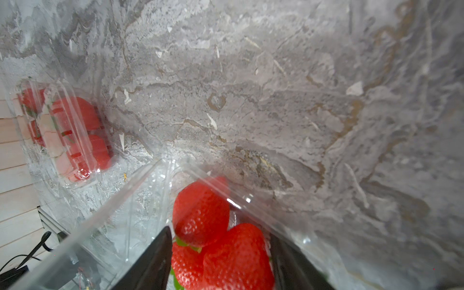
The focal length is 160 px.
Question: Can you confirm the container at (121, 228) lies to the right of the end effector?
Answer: Nope

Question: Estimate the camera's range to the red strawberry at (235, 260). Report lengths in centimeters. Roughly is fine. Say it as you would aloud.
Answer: Nine centimetres

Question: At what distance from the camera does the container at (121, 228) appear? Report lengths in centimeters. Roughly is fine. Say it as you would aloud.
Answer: Twenty-three centimetres

